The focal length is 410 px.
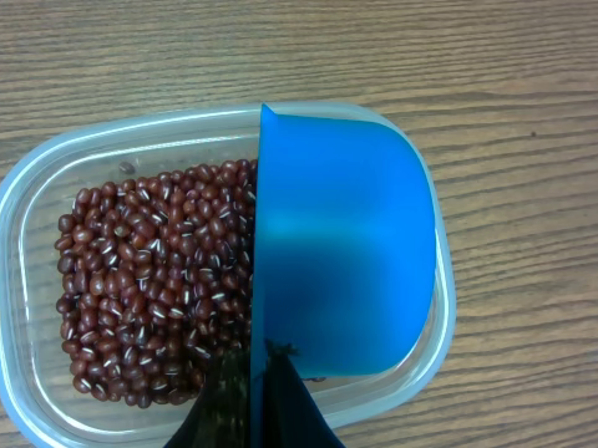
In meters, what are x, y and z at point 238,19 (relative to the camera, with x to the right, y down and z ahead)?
(-0.034, -0.115, 0.222)

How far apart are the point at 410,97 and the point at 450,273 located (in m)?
0.13

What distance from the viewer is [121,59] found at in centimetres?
20.6

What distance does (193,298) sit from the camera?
15.6 cm

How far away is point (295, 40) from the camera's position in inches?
9.00

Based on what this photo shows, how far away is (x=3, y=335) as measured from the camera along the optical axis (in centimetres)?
11.9

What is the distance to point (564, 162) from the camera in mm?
258

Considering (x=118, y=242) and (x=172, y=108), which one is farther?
(x=172, y=108)

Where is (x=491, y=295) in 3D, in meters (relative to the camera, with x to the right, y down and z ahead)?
(0.108, 0.041, 0.238)

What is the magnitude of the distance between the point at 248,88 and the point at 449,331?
0.511 ft

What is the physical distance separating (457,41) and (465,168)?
7.8 centimetres

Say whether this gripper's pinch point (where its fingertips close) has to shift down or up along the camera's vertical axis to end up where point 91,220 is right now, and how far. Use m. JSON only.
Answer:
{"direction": "up", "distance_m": 0.036}

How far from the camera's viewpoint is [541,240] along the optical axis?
0.817 feet

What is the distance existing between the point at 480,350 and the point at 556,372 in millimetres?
49

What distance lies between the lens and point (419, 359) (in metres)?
0.15

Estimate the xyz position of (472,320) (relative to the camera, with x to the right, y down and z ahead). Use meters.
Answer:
(0.096, 0.054, 0.234)

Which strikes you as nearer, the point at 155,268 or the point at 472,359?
the point at 155,268

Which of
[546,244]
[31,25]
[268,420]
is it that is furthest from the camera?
[546,244]

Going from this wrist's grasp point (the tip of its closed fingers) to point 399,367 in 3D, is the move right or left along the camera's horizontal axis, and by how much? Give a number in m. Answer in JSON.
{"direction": "right", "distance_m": 0.045}

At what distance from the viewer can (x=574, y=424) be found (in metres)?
0.24

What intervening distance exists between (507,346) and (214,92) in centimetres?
21.6

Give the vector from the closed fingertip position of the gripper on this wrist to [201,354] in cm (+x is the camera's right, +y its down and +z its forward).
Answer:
(-3.0, 1.6, 6.0)

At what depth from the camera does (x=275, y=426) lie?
0.206ft

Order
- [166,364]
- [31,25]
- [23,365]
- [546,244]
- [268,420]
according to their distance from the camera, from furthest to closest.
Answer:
[546,244], [31,25], [166,364], [23,365], [268,420]

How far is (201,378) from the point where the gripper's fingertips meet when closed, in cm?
6.9
